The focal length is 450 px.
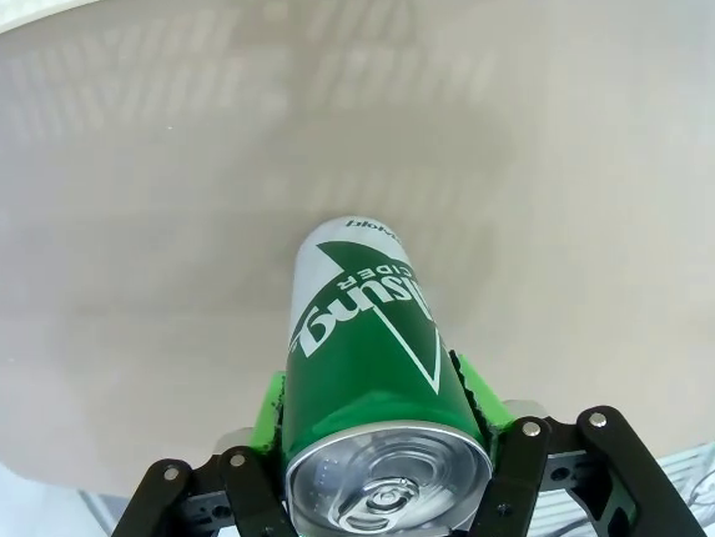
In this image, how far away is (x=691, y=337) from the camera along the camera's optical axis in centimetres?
26.2

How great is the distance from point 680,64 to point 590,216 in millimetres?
104

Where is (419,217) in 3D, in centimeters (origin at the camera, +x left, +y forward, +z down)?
(-3.0, 21.4, -2.4)

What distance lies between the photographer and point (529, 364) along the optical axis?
25.7 cm

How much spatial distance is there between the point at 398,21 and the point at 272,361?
184 mm

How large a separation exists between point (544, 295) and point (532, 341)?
31 mm

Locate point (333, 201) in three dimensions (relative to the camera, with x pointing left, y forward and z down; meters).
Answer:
(0.011, 0.207, -0.031)

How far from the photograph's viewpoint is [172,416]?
10.17 inches

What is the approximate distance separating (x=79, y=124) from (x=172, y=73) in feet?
0.18

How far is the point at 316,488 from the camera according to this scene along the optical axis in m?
0.10

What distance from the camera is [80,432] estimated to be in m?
0.26

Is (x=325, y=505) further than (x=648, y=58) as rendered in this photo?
No

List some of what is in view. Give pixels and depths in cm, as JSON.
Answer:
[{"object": "green can", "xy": [367, 327], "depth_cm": 12.7}]

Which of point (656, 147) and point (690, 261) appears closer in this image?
point (656, 147)

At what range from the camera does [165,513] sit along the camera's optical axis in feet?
0.28

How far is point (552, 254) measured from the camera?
22.6 centimetres

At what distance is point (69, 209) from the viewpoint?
0.651 ft

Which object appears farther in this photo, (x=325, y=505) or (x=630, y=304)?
(x=630, y=304)
